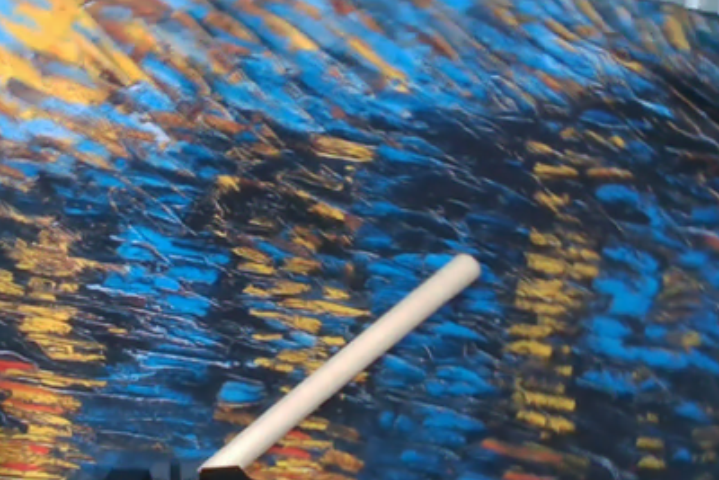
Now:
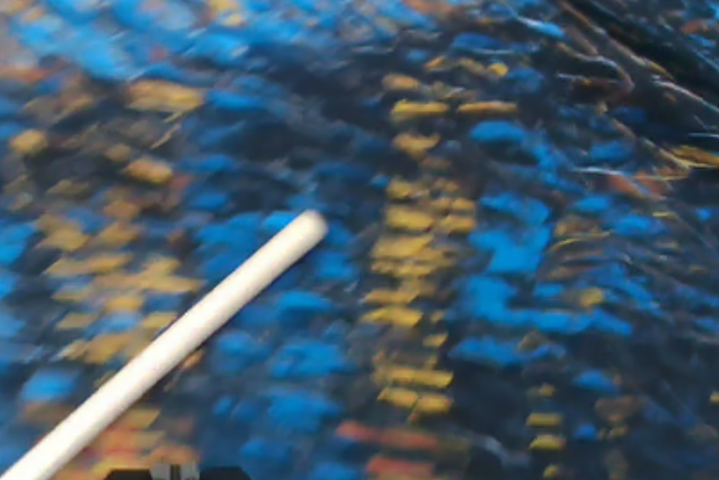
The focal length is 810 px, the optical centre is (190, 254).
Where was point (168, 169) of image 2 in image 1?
[342, 213]
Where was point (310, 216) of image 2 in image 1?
[465, 258]
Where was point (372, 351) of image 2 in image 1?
[513, 377]
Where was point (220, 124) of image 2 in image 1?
[387, 177]
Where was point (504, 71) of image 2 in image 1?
[621, 143]
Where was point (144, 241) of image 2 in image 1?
[322, 272]
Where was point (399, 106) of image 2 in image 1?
[537, 169]
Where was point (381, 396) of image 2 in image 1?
[519, 416]
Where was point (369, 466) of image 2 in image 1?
[504, 478]
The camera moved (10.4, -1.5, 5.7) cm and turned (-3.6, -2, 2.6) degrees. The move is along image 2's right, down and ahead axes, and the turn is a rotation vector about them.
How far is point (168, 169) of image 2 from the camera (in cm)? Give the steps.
Match in image 1: (342, 213)
Lens distortion: small
Corrected for the turn = (342, 213) rotated by (3.6, 2, -2.6) degrees = (369, 154)
Shift in x = 369 - 168 = 201 px
Pixels from centre = 369 - 190 = 179 px
Depth = (focal length * move right - pixels from centre * move ahead) / shift = (810 * 10.4 - 179 * 5.7) / 201 = (8424 - 1020.3) / 201 = 7403.7 / 201 = 36.8 cm
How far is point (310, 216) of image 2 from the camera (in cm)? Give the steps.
Match in image 1: (465, 258)
Lens distortion: small
Corrected for the turn = (465, 258) rotated by (3.6, 2, -2.6) degrees = (496, 193)
Shift in x = 496 - 310 = 186 px
Pixels from centre = 496 - 190 = 306 px
Depth = (focal length * move right - pixels from centre * move ahead) / shift = (810 * 10.4 - 306 * 5.7) / 186 = (8424 - 1744.2) / 186 = 6679.8 / 186 = 35.9 cm
